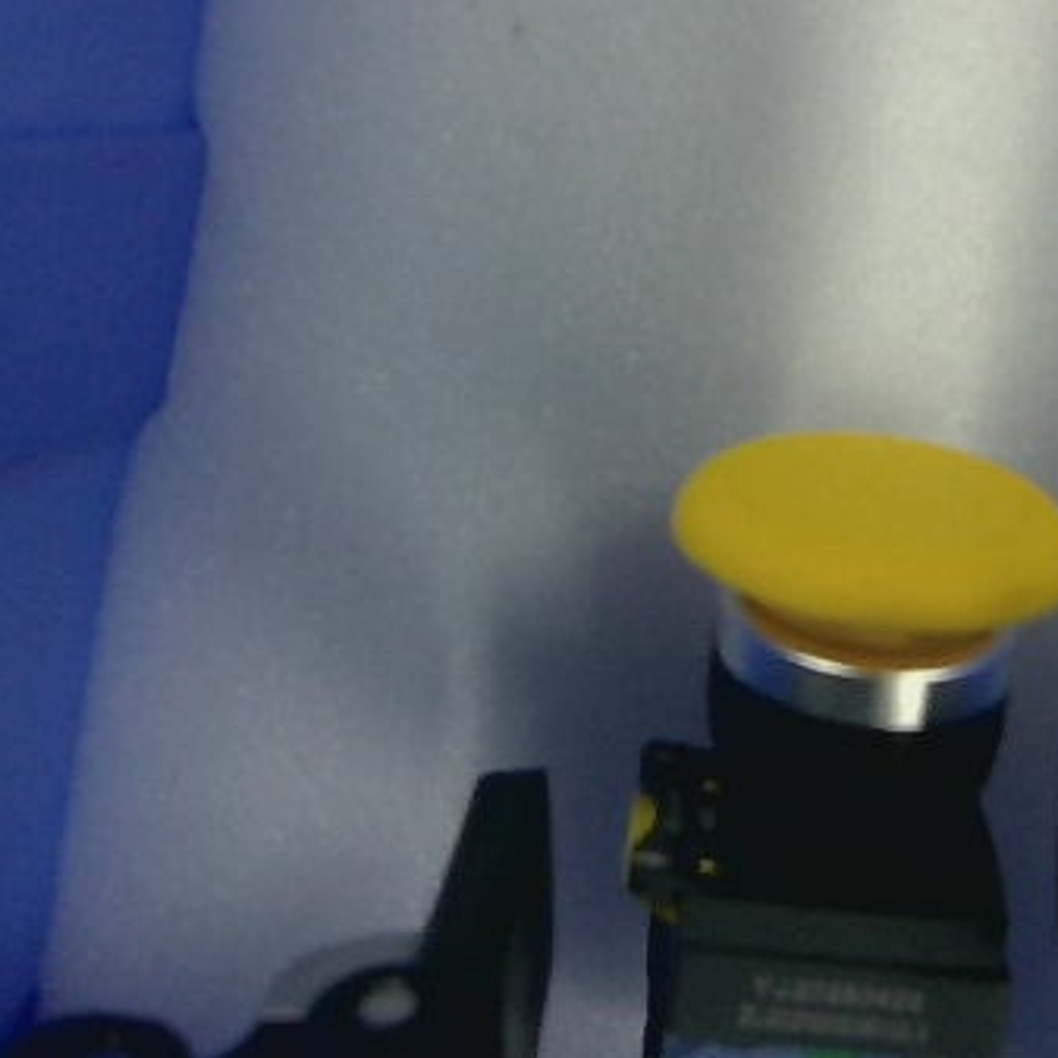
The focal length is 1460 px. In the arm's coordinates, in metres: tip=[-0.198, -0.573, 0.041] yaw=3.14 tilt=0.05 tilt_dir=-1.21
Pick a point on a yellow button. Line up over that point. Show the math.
Yellow button: at (874, 541)
Where the gripper would land: (804, 848)
Offset right in the image ≈ 0.008 m
Offset up in the image ≈ 0.035 m
Image right, in the arm's axes = (cos(yaw), sin(yaw)) = (cos(3.14), sin(3.14)) = (-1.000, 0.002)
Image up, in the arm's axes = (-sin(yaw), cos(yaw)) = (-0.002, -1.000)
Move = offset right × image right + offset up × image up = 0.008 × (-1.000, 0.002) + 0.035 × (-0.002, -1.000) = (-0.008, -0.035) m
New position = tip + move = (-0.198, -0.573) + (-0.008, -0.035) = (-0.206, -0.608) m
Distance to move = √((-0.008)² + (-0.035)²) = 0.036 m
Lined up before the move (within 0.02 m)? 0.036 ≥ 0.02, so no
